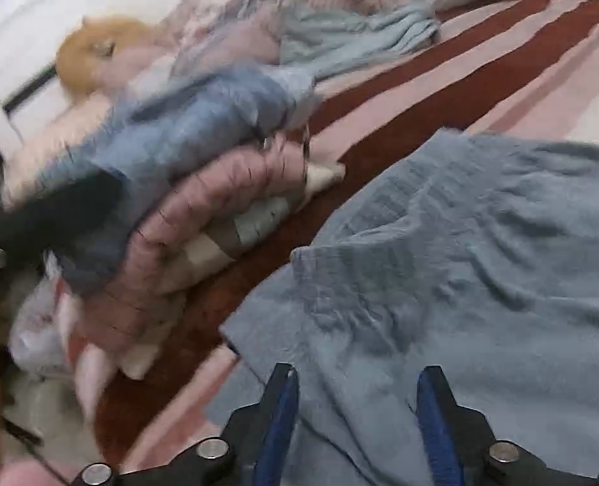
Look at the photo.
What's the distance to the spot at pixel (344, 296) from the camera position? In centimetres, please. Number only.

15.5

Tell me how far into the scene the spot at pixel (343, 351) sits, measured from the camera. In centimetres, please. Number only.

14.5

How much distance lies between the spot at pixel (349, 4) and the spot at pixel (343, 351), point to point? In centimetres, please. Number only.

66.2

